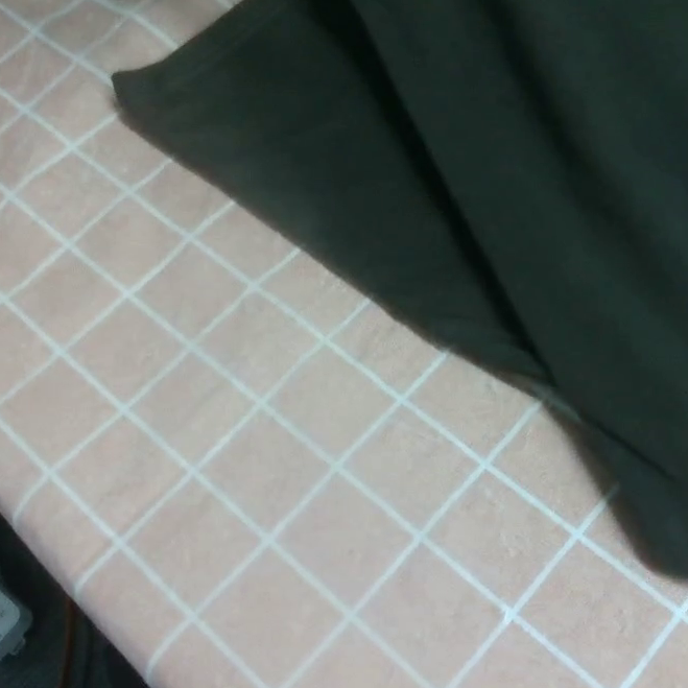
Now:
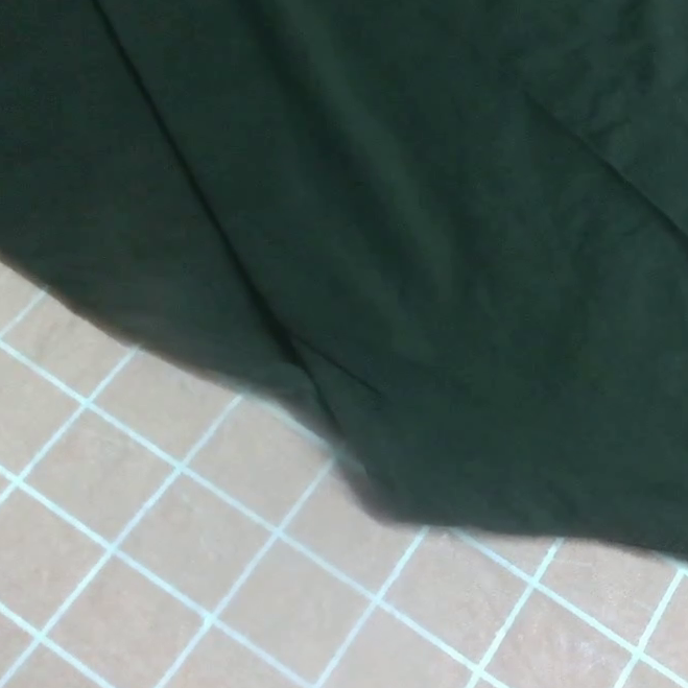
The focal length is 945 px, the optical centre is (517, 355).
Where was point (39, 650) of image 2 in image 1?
[349, 629]
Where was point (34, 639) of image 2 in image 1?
[346, 617]
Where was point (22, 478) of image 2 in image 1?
[341, 464]
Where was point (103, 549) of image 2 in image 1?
[412, 536]
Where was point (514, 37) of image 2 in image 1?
out of view
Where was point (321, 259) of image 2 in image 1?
[624, 271]
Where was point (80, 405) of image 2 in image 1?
[396, 401]
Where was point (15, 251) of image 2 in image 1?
[345, 262]
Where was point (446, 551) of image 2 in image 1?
out of view
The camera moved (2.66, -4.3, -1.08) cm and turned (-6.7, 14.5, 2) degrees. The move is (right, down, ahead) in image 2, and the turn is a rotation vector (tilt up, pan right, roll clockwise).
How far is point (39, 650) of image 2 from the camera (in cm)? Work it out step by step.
In image 1: (349, 629)
Lens distortion: small
With the camera's turn undone = (349, 629) rotated by (6.7, -14.5, -2) degrees = (102, 539)
Shift in y = 539 - 650 = -111 px
Pixels from centre = 539 - 355 = 184 px
Depth = (focal length × move down - pixels from centre × move ahead) / shift = (945 × (-4.3) - 184 × (-1.08)) / (-111) = (-4063.5 - (-198.72)) / (-111) = -3864.78 / (-111) = 34.8 cm
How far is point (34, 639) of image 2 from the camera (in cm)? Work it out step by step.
In image 1: (346, 617)
Lens distortion: small
With the camera's turn undone = (346, 617) rotated by (6.7, -14.5, -2) degrees = (98, 527)
Shift in y = 527 - 639 = -112 px
Pixels from centre = 527 - 355 = 172 px
Depth = (focal length × move down - pixels from centre × move ahead) / shift = (945 × (-4.3) - 172 × (-1.08)) / (-112) = (-4063.5 - (-185.76)) / (-112) = -3877.74 / (-112) = 34.6 cm
